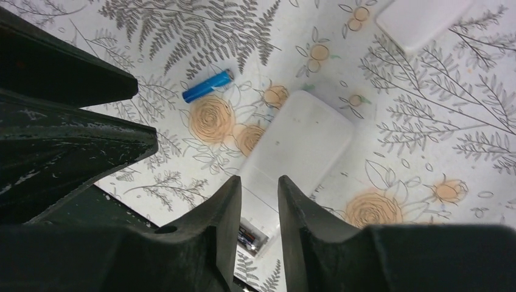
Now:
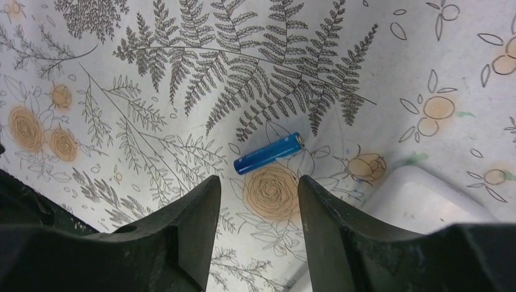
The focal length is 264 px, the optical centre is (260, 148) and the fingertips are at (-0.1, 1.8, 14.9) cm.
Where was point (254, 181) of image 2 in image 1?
[197, 111]
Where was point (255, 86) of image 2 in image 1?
[201, 38]
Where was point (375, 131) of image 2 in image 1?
[281, 69]
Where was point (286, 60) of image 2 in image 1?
[223, 19]
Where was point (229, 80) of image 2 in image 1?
[184, 33]
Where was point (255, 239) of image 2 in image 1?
[196, 160]
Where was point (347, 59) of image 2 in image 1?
[263, 19]
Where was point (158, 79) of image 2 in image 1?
[131, 32]
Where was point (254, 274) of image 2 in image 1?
[194, 193]
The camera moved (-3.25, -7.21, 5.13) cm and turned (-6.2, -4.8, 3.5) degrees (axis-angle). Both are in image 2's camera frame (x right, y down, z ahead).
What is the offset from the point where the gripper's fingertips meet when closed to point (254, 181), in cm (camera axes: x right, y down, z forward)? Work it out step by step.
In image 1: (197, 111)
Lens distortion: small
Without the rotation = (197, 111) rotated by (6.2, 4.8, -3.5) degrees = (216, 85)
Disparity in y = 85 − 181 = -96 px
Pixels from centre = 85 − 148 = -63 px
Depth = (focal length × move down − pixels from centre × move ahead) ÷ disparity = (264 × (-7.21) − (-63) × 5.13) ÷ (-96) = (-1903.44 − (-323.19)) ÷ (-96) = -1580.25 ÷ (-96) = 16.5 cm
Right of the camera = (x − centre x) × depth ÷ focal length = (254 − 260) × 16.5 ÷ 264 = -0.4 cm
Down from the camera = (y − centre y) × depth ÷ focal length = (181 − 148) × 16.5 ÷ 264 = 2.1 cm
Offset = (right, down, depth) − fingertips = (-0.4, 2.1, 16.5) − (-0.1, 1.8, 14.9) = (-0.3, 0.3, 1.6) cm
If I closed now, would that point be between the fingertips? maybe
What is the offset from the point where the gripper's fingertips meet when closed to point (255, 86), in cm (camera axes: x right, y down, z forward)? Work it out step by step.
In image 1: (201, 38)
Lens distortion: small
Without the rotation = (201, 38) rotated by (6.2, 4.8, -3.5) degrees = (214, 8)
Disparity in y = 8 − 86 = -78 px
Pixels from centre = 8 − 148 = -140 px
Depth = (focal length × move down − pixels from centre × move ahead) ÷ disparity = (264 × (-7.21) − (-140) × 5.13) ÷ (-78) = (-1903.44 − (-718.2)) ÷ (-78) = -1185.24 ÷ (-78) = 15.2 cm
Right of the camera = (x − centre x) × depth ÷ focal length = (255 − 260) × 15.2 ÷ 264 = -0.3 cm
Down from the camera = (y − centre y) × depth ÷ focal length = (86 − 148) × 15.2 ÷ 264 = -3.6 cm
Offset = (right, down, depth) − fingertips = (-0.3, -3.6, 15.2) − (-0.1, 1.8, 14.9) = (-0.2, -5.4, 0.3) cm
If I closed now, would that point be between the fingertips? no
